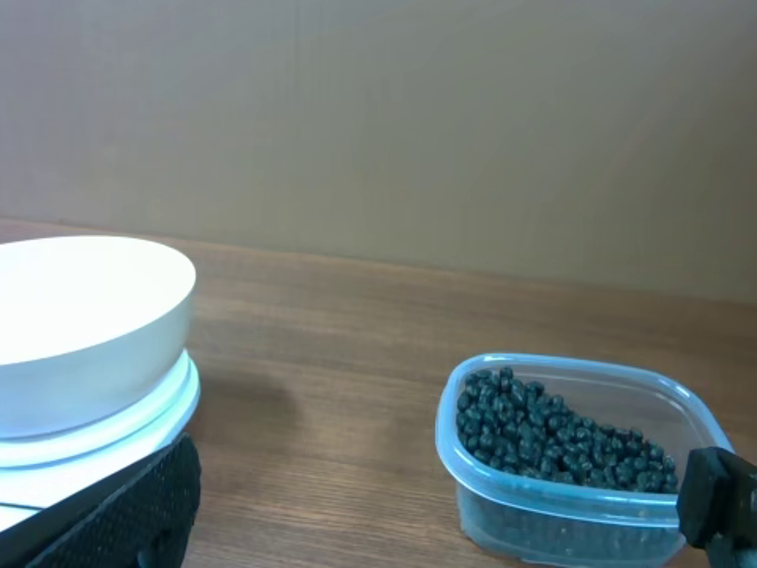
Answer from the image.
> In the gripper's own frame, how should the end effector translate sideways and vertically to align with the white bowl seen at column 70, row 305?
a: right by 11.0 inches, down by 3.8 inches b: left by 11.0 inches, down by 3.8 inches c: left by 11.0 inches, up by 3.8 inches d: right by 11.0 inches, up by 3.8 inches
b
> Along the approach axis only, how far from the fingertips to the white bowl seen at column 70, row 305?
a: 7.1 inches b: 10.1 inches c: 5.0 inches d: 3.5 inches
b
